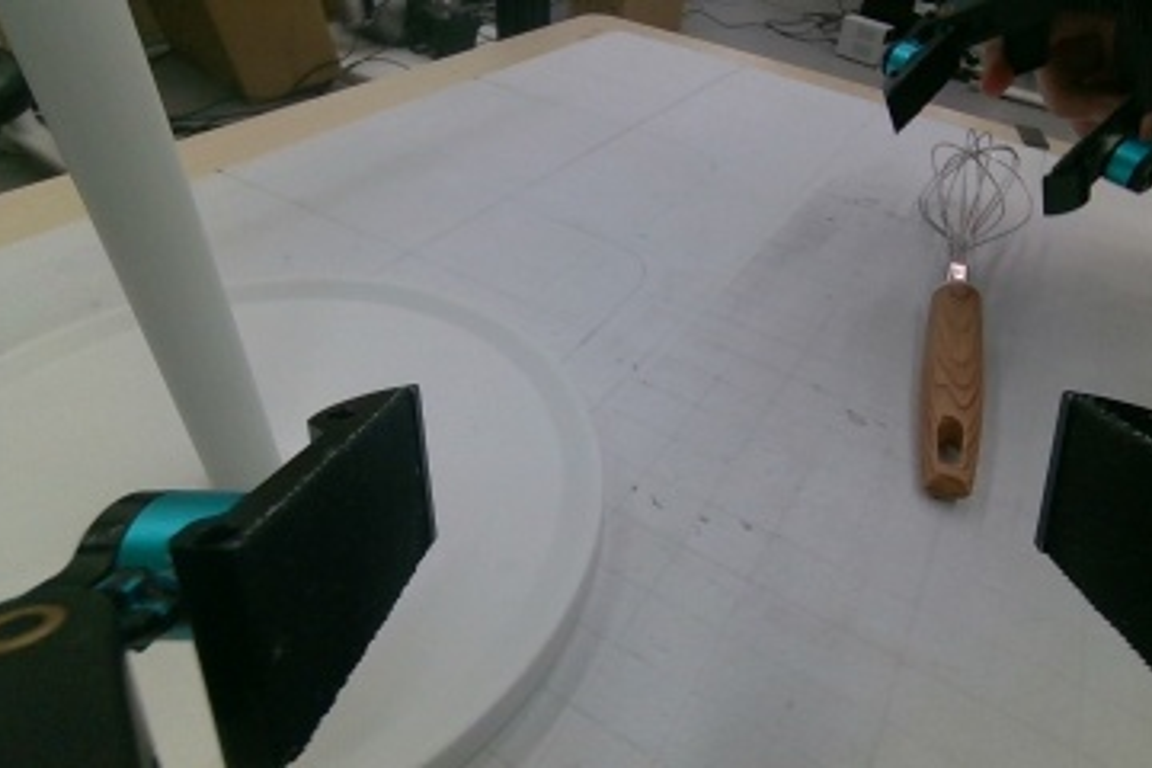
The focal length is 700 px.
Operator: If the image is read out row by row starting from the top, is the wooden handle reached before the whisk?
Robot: No
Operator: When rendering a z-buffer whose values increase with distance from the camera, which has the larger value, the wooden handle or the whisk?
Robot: The whisk
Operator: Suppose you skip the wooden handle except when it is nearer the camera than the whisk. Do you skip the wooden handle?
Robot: No
